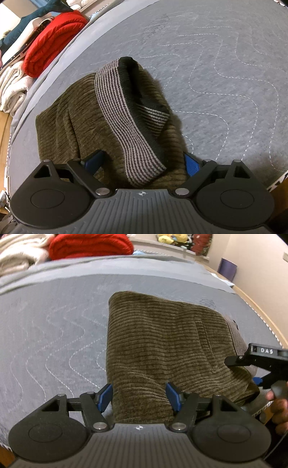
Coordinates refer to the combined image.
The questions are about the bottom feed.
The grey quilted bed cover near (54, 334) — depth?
25.3 cm

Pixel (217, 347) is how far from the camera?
21.0 cm

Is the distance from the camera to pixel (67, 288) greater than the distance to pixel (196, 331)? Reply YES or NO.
YES

